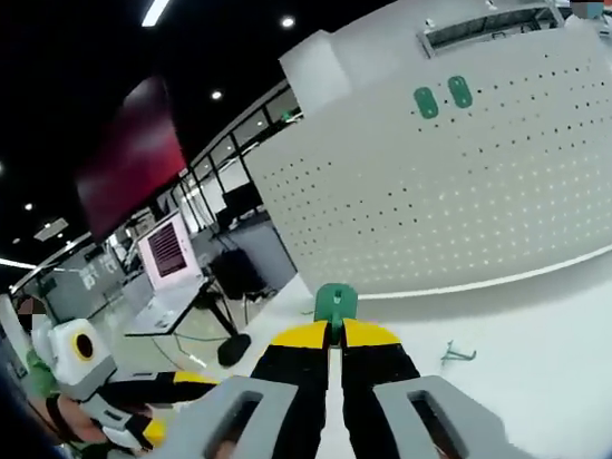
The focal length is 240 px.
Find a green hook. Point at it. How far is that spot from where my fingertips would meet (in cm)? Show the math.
Where the fingertips would meet: pixel (354, 306), depth ≈ 12.8 cm
Green hook: pixel (336, 302), depth ≈ 12.9 cm
Forward = object depth - fingertip depth = 12.9 - 12.8 = 0.1 cm
Right of the fingertips ≈ -1.1 cm
Down from the fingertips ≈ -0.2 cm
Straight-line distance = √(forward² + right² + down²) = √(0.1² + (-1.1)² + (-0.2)²) = 1.1 cm
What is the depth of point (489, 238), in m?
0.31
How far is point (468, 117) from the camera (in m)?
0.26
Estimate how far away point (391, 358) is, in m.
0.07
